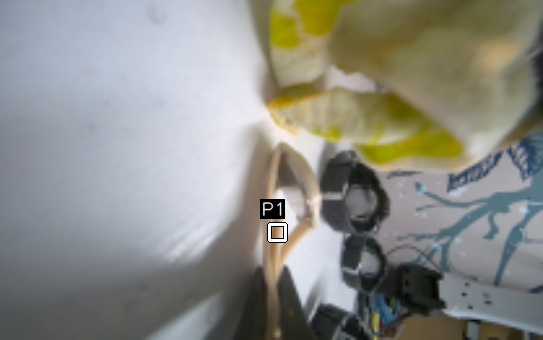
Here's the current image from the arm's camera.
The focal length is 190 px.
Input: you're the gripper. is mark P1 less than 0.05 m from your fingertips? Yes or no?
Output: Yes.
